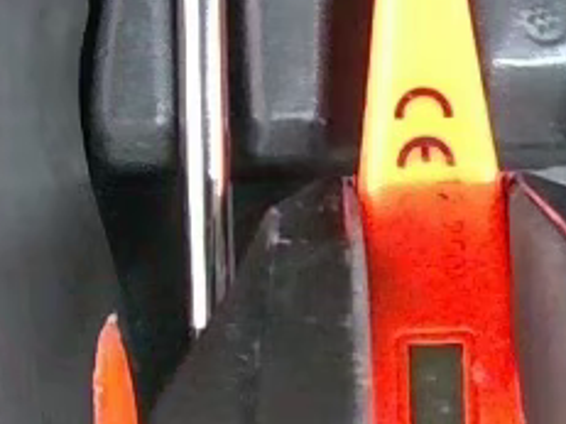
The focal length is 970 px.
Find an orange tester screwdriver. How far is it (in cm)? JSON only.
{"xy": [425, 57], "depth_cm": 9.6}
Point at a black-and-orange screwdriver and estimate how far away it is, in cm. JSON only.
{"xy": [1, 378], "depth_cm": 8.8}
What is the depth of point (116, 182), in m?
0.102
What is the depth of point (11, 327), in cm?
8.9
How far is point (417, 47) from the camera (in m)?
0.096
